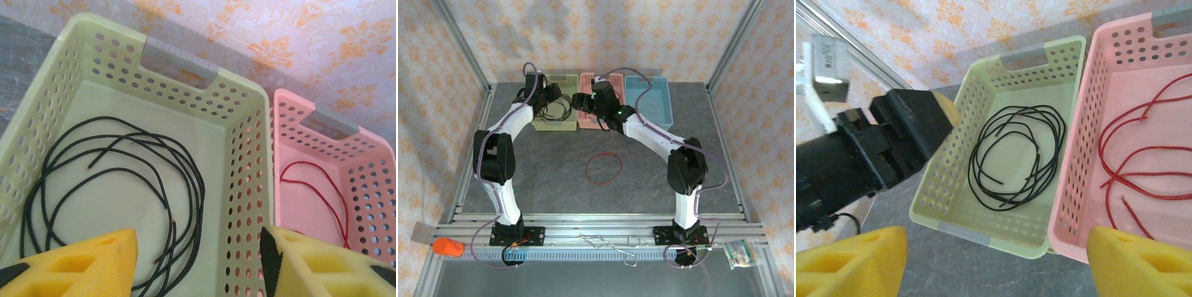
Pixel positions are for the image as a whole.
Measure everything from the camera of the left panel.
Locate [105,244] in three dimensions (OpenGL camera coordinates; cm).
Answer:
(-2.8, -3.0, -7.6)

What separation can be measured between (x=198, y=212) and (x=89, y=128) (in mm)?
146

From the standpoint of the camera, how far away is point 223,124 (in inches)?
12.88

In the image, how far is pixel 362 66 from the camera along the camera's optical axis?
0.283m

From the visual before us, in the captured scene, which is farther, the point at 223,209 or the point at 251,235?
the point at 223,209

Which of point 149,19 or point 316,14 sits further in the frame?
point 149,19

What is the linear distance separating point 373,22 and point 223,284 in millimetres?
298

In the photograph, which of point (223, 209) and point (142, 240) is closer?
point (142, 240)

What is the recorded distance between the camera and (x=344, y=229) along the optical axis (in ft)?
1.151

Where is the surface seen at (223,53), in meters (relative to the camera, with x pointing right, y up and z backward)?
(0.034, 0.114, -0.289)

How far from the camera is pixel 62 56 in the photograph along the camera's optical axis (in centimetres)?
19.8

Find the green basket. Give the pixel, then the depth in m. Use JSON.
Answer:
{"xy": [244, 161], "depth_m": 0.272}

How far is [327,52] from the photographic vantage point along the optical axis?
27.3 cm

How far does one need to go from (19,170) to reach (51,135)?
0.057m

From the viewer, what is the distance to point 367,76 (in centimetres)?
29.6

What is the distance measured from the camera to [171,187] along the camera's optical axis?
0.269 m

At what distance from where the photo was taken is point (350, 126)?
0.321 metres

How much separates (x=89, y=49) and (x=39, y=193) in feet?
0.472
